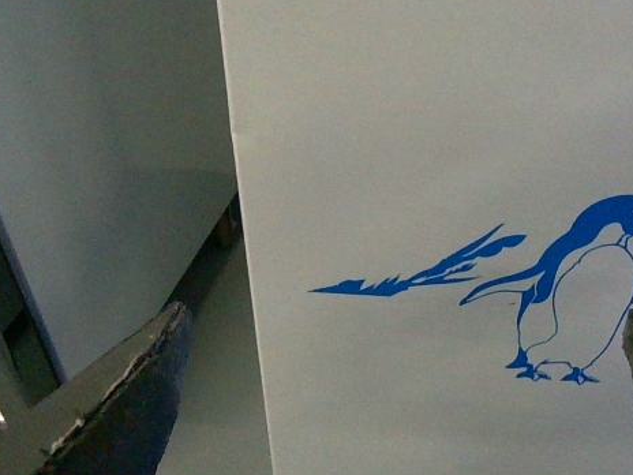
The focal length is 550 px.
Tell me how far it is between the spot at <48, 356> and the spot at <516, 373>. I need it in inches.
roughly 17.0 in
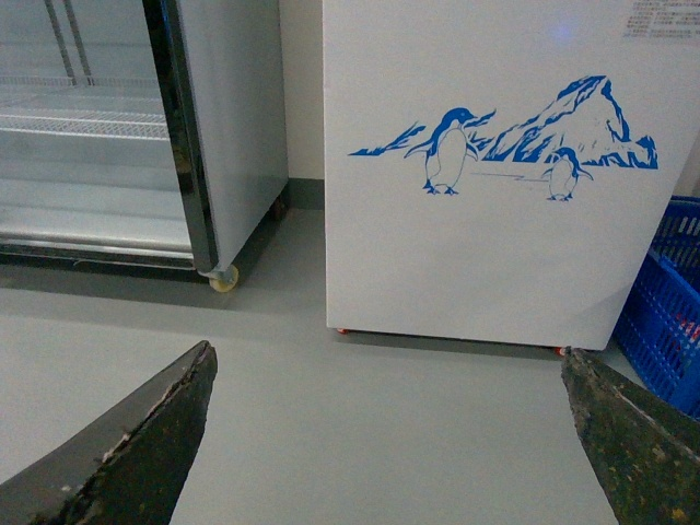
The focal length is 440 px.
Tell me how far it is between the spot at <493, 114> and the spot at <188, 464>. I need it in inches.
roughly 23.6 in
